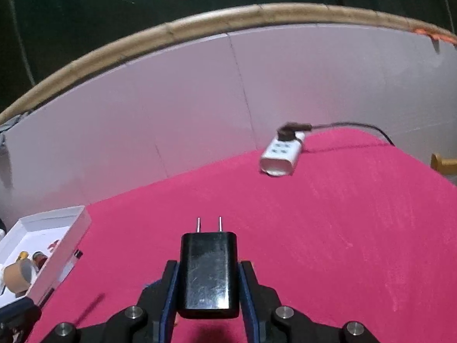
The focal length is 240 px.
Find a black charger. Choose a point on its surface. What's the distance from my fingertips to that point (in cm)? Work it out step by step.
Where the fingertips would meet: pixel (210, 270), depth ≈ 12.9 cm
Black charger: pixel (207, 279), depth ≈ 10.4 cm
Ahead = object depth - fingertip depth = 10.4 - 12.9 = -2.5 cm
Right of the fingertips ≈ -0.1 cm
Down from the fingertips ≈ -0.3 cm
Straight-line distance = sqrt(ahead^2 + right^2 + down^2) = sqrt((-2.5)^2 + (-0.1)^2 + (-0.3)^2) = 2.5 cm
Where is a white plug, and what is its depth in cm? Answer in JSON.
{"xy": [278, 160], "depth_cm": 36.6}
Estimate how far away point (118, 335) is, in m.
0.06
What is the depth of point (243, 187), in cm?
37.6
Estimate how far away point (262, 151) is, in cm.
46.5
